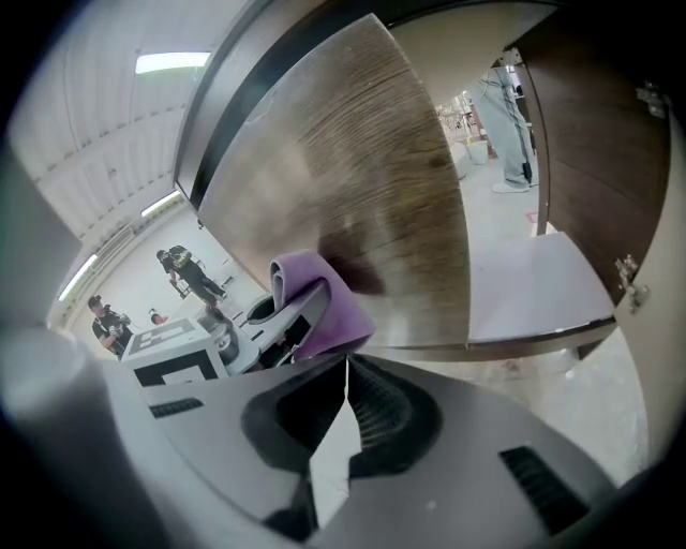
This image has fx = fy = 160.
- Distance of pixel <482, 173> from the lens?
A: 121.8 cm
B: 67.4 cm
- A
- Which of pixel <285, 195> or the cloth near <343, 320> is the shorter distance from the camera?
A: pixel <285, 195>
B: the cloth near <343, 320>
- A
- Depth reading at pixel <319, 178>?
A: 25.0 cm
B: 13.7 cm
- B
